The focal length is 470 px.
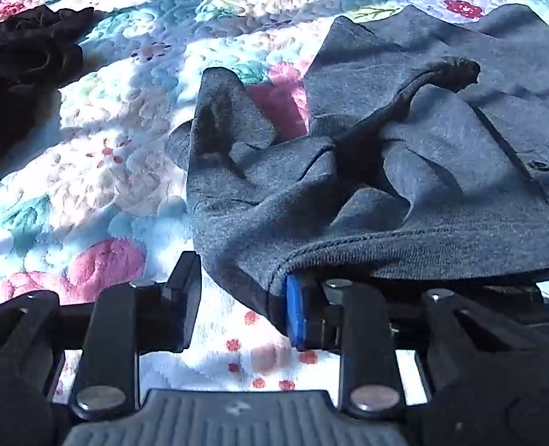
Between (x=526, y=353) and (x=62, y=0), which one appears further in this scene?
(x=62, y=0)

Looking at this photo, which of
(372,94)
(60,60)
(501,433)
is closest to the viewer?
(501,433)

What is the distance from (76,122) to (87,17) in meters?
0.219

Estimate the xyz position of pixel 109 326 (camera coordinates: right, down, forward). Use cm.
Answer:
(-3.0, 2.0, 8.2)

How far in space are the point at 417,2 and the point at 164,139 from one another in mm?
339

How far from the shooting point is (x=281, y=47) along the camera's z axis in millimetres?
448

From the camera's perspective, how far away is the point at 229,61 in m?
0.435

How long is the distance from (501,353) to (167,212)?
26.9 centimetres

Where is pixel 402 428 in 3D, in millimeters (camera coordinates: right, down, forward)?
(19, 30, 61)

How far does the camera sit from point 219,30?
1.569 ft

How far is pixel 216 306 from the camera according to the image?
268mm

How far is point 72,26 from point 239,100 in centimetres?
31.0

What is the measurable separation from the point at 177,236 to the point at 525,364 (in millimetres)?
257

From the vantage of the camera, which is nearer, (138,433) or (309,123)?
(138,433)

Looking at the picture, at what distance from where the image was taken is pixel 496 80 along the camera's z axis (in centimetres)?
33.8

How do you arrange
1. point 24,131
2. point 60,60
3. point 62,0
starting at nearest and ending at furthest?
point 24,131, point 60,60, point 62,0

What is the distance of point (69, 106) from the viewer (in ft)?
1.334

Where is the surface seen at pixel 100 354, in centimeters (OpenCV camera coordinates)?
(-2.9, 2.3, 7.3)

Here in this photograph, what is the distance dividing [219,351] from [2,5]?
685mm

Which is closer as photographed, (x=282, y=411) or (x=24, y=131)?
(x=282, y=411)

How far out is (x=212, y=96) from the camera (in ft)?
1.085

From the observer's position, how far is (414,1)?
486 millimetres

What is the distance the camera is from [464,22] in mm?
454
